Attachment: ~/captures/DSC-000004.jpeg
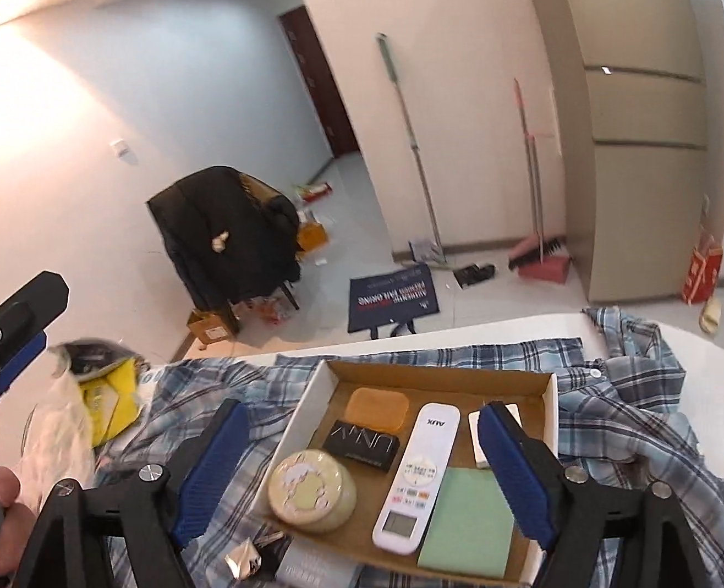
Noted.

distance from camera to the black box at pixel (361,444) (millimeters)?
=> Roughly 293 mm.
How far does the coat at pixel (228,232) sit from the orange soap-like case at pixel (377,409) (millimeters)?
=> 1260 mm
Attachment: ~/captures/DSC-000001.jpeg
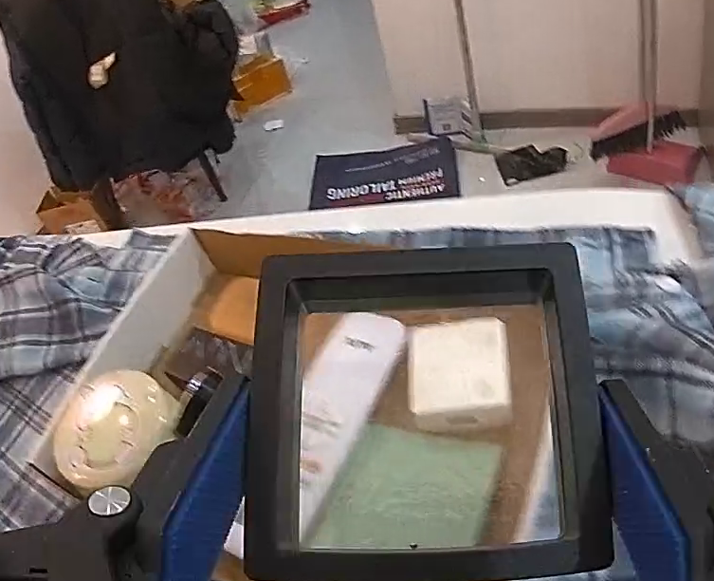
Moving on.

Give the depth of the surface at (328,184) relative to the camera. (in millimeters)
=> 1722 mm.
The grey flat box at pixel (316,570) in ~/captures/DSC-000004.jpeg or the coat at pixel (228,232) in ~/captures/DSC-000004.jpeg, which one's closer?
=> The grey flat box, by the look of it.
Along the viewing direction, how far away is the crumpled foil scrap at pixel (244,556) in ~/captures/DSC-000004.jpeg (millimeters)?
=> 208 mm.
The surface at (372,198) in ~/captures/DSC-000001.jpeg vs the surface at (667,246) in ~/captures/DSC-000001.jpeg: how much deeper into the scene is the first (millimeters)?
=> by 1316 mm
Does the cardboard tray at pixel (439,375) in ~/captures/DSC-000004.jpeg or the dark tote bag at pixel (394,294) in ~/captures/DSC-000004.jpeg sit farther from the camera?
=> The dark tote bag sits farther back.
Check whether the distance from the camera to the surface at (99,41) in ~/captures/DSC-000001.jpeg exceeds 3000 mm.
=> no
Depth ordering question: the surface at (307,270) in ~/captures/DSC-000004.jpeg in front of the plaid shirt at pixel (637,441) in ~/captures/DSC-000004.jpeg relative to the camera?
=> no
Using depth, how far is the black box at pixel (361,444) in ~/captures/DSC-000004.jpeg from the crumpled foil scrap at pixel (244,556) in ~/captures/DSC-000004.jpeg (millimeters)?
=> 153 mm or so.
